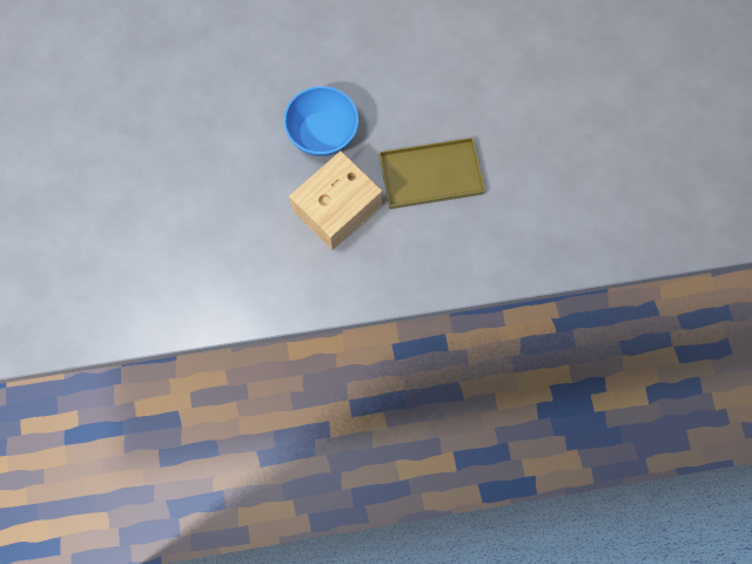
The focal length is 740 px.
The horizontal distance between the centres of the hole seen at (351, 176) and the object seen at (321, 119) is 111 millimeters.
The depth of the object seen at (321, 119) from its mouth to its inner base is 42 millimeters.
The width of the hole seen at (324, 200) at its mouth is 19 millimeters.
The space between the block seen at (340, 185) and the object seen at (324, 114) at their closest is 10 millimeters.
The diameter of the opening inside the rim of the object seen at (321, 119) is 107 millimeters.
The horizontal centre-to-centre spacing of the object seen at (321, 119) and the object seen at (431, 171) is 184 millimeters.
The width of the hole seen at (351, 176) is 13 millimeters.
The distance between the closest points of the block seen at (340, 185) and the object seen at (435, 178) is 11 millimeters.
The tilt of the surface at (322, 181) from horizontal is 0 deg.
